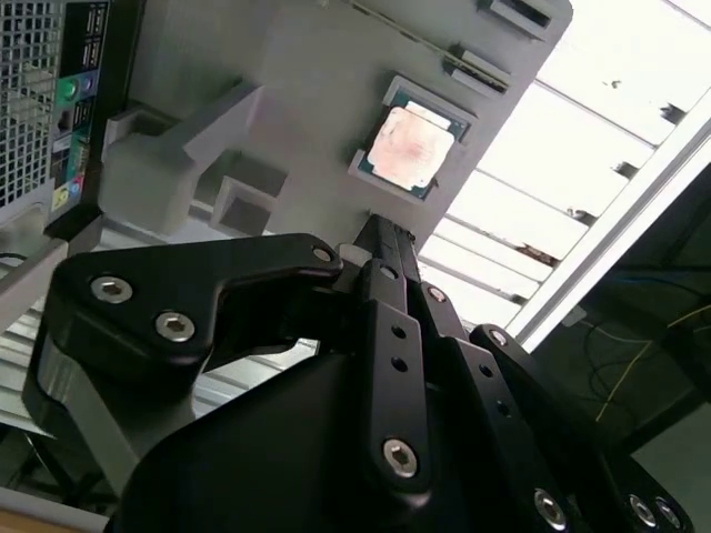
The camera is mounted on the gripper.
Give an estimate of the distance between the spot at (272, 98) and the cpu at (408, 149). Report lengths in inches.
I get 3 inches.

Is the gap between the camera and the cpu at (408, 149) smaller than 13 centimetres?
No.

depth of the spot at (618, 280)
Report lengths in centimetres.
Around 121 centimetres.

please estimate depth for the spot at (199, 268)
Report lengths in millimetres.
I'd estimate 89 millimetres.

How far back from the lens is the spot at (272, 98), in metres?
Depth: 0.27 metres.

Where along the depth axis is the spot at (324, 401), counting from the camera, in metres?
I'd say 0.08 metres.

